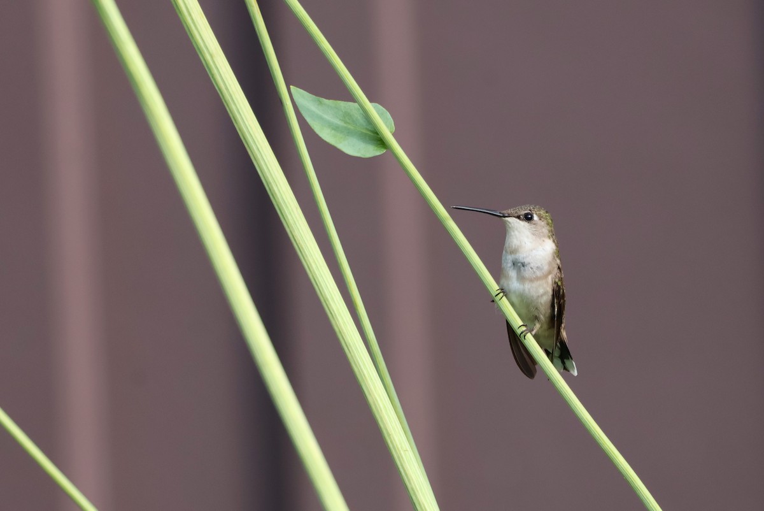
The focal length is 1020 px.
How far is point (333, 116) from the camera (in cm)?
17.8
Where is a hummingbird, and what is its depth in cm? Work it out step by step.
Pixel: (532, 285)
Edge pixels: (517, 207), (558, 369)
Size in pixels = √((558 − 517)² + (369 − 207)²) = 167 px
Actual size ≈ 5.6 cm
Depth = focal length × actual size / size in pixels = 1020 × 5.6 / 167 = 34.2 cm
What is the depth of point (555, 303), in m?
0.338
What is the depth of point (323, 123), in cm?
17.7
